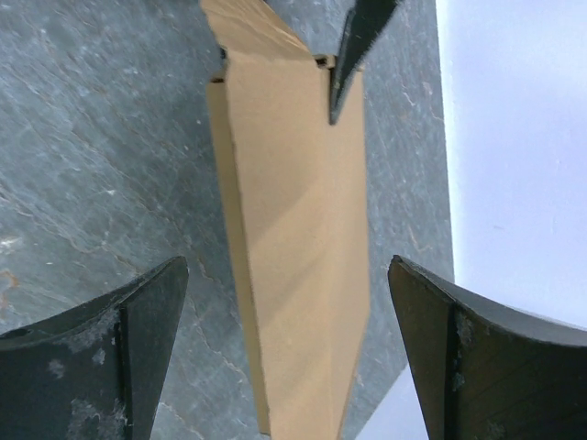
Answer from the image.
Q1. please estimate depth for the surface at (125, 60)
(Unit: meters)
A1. 0.269 meters

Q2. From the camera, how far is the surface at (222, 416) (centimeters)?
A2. 39.5 centimeters

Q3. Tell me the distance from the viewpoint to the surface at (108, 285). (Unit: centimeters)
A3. 28.7 centimeters

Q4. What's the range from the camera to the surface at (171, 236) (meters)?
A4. 0.318 meters

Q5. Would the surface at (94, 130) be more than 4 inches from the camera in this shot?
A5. yes

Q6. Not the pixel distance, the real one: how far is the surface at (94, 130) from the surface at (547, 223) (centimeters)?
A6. 74.3 centimeters

